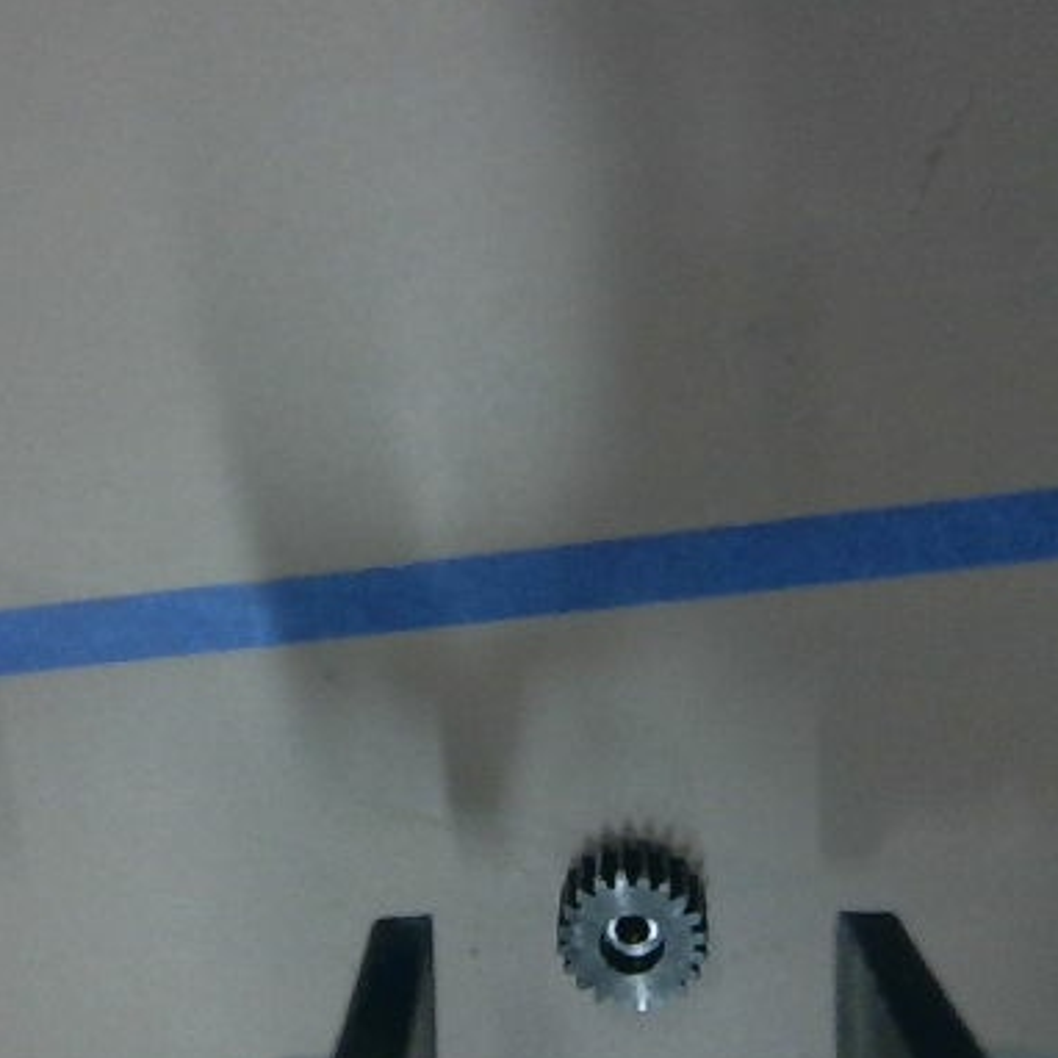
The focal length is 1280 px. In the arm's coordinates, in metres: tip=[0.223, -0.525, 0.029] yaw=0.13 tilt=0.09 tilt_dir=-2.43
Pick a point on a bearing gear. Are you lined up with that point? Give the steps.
Bearing gear: at (632, 934)
Spot straight below the gripper: (633, 909)
Gap right in the image ≈ -0.001 m
Gap up in the image ≈ -0.005 m
Image right, in the arm's axes = (cos(yaw), sin(yaw)) = (cos(0.13), sin(0.13)) = (0.992, 0.130)
Image up, in the arm's axes = (-sin(yaw), cos(yaw)) = (-0.130, 0.992)
Move = gap right * image right + gap up * image up = -0.001 * (0.992, 0.130) + (-0.005) * (-0.130, 0.992) = (0.000, -0.005) m
New position = tip + move = (0.223, -0.525) + (0.000, -0.005) = (0.223, -0.530) m
Length of the move = sqrt(0.000^2 + (-0.005)^2) = 0.005 m
Lined up (within 0.02 m)? 0.005 < 0.02, so yes
